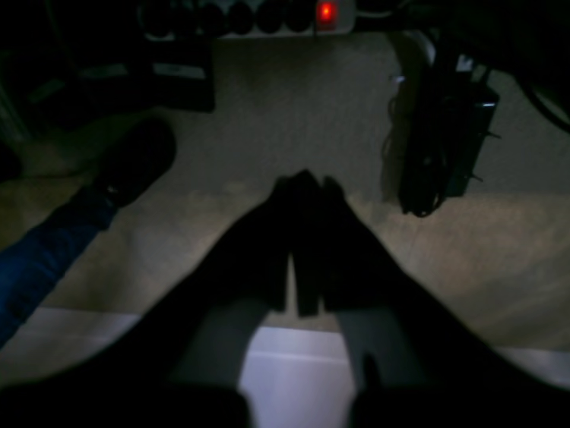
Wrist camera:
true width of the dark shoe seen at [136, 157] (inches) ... 4.2
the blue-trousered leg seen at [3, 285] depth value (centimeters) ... 46.4
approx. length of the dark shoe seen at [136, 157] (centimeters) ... 19.0
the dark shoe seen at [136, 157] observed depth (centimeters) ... 63.6
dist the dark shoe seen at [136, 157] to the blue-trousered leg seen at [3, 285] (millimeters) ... 298
